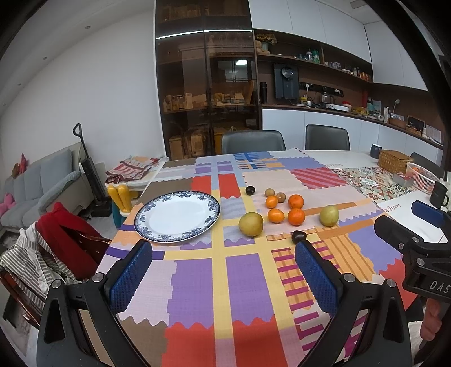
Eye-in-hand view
[request] If this photo were mirrored left-to-right, would the dark plum then appear to the right of the green pear at (329, 215)?
a: no
b: yes
[reply] b
[request] Turn the picture a quarter turn counterclockwise: would the green pear at (329, 215) be below or above the dark plum?
a: above
b: below
[reply] a
[request] If the camera moved only as far as the dark plum is away, would it still fall short of the green pear at (329, 215)?
a: yes
b: no
[reply] b
[request] Which statement about distance from the camera is true: the yellow pear at (251, 224) is nearer or the dark plum is nearer?
a: the yellow pear is nearer
b: the dark plum is nearer
[reply] a
